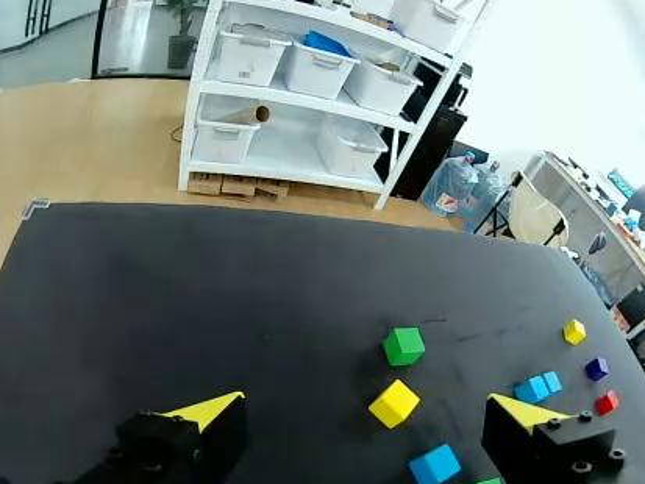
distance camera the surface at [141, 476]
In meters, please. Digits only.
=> 0.052
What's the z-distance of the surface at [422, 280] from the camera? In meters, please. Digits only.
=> 0.442
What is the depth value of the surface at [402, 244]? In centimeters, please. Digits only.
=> 48.7
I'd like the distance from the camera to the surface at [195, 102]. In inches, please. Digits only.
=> 49.5
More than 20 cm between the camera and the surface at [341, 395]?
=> Yes.
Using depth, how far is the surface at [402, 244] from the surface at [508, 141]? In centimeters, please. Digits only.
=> 259.2
